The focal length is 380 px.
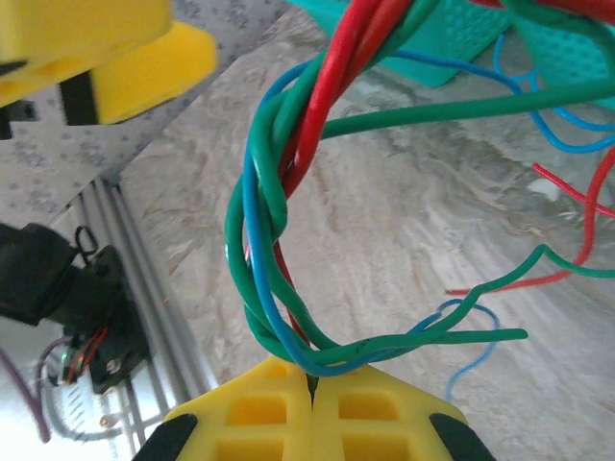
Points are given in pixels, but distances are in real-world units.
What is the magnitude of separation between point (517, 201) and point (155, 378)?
0.35m

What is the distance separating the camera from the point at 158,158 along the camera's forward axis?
1.886ft

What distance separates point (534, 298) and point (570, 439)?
7.9cm

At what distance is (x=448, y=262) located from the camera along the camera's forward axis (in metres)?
0.28

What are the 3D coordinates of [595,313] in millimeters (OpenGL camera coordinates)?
(168, -48, -217)

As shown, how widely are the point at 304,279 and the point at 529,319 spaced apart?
17.3cm

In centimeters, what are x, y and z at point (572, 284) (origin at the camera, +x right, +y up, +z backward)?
(16.3, -3.3, -23.0)

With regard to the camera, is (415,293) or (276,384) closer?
(276,384)

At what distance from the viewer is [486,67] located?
35.1 cm

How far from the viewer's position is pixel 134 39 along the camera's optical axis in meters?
0.09

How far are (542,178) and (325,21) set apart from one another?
0.864 ft

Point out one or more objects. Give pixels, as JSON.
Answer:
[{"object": "cables", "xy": [265, 202]}]

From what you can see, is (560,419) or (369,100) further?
(369,100)

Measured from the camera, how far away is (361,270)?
0.31 metres

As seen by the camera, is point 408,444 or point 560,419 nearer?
point 408,444

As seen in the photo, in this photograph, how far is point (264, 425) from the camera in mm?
61

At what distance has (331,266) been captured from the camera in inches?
12.75

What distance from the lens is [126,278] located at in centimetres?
45.9
